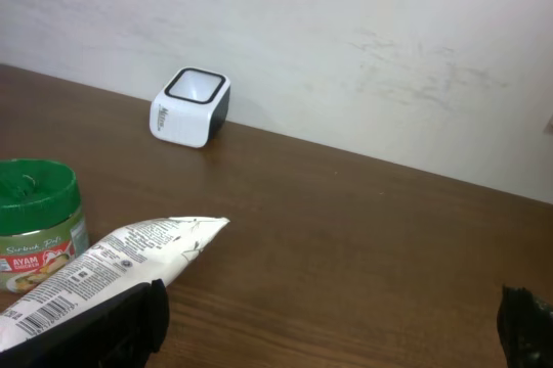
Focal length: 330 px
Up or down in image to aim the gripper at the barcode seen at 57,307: down
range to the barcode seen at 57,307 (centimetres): 20.3
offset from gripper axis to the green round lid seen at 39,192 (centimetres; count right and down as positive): [-20.3, 3.2]
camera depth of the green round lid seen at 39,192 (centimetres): 23.3
